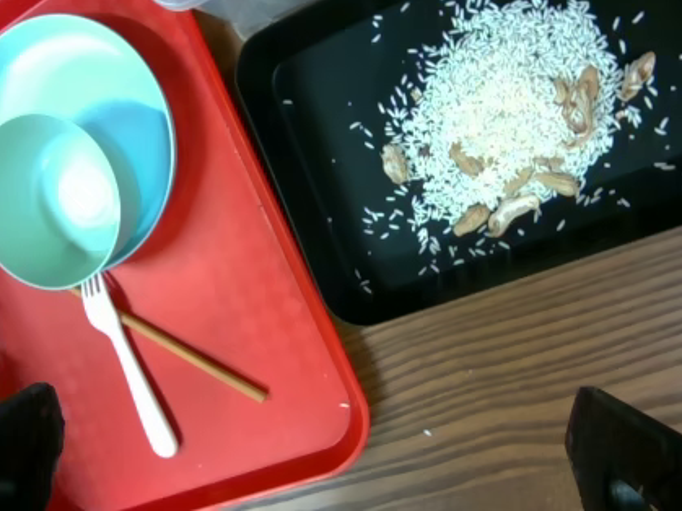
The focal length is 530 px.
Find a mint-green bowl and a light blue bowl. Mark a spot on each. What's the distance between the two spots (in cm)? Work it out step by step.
Mint-green bowl: pixel (43, 184), depth: about 39.8 cm
Light blue bowl: pixel (61, 70), depth: about 38.4 cm
Gap in the image plane: about 8.5 cm
Depth gap = 39.8 - 38.4 = 1.4 cm
Distance = sqrt(gap in the image plane^2 + depth gap^2) = sqrt(8.5^2 + 1.4^2) = 8.6 cm
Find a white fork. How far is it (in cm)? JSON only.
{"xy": [100, 308], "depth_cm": 39.5}
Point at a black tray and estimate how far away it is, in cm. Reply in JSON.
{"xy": [313, 69], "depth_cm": 34.2}
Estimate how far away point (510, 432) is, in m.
0.34
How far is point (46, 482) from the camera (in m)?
0.09
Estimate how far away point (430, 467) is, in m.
0.36
